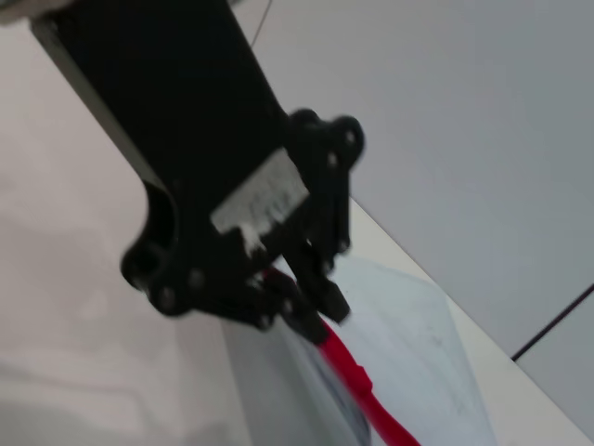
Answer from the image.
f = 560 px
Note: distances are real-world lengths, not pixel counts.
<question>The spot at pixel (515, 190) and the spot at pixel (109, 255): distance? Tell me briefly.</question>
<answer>That's roughly 12.0 inches.</answer>
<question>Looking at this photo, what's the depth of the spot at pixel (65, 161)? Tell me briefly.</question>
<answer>Depth: 16.4 inches.</answer>
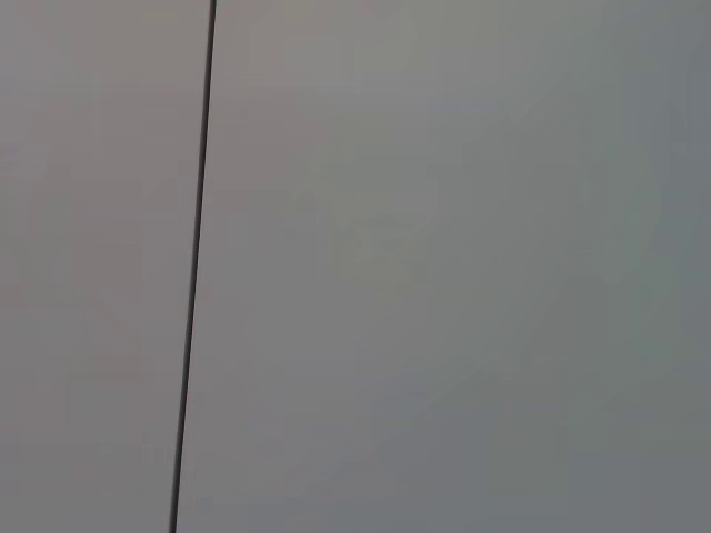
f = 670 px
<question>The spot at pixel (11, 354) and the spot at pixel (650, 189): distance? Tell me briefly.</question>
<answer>That's roughly 17.1 inches.</answer>
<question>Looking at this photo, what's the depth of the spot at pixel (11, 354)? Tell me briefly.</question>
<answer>Depth: 16.8 inches.</answer>
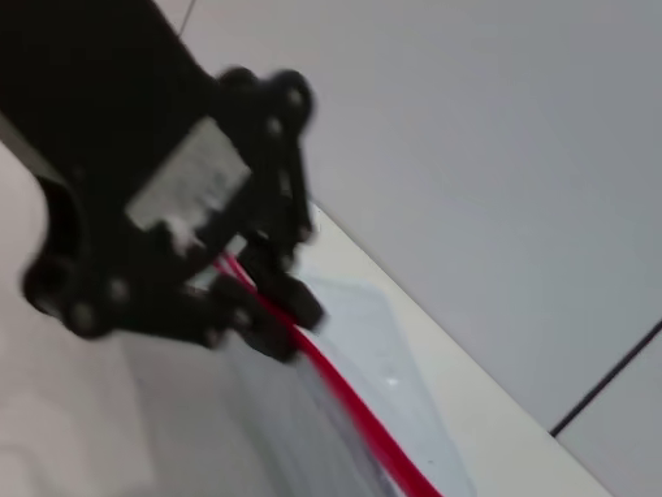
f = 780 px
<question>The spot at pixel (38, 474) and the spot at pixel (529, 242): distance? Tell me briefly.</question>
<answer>That's roughly 11.6 inches.</answer>
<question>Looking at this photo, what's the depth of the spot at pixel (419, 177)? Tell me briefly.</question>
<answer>Depth: 20.0 inches.</answer>
